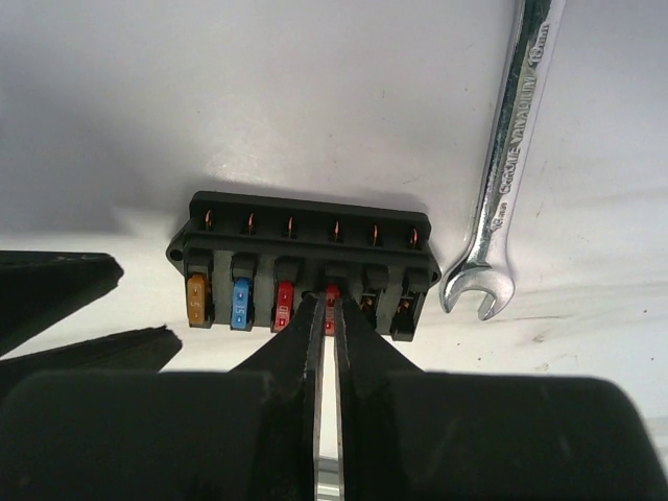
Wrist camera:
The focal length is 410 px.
Prompt: How far forward of the tool tip is the black fuse box at <246, 253>, along the tool axis?
Response: 1.4 centimeters

Prompt: Could you tell me how far to the left or right the blue fuse at <240, 318> is from the fingers?
A) left 3.1 centimeters B) right 3.1 centimeters
Response: A

Prompt: Is the red fuse at <286, 289> located at the right of the gripper, in this picture?
A) Yes B) No
Response: B

Prompt: How far should the hand move laterally to line up with the black fuse box at <246, 253>?
A) left 2.7 centimeters B) right 2.7 centimeters
Response: A

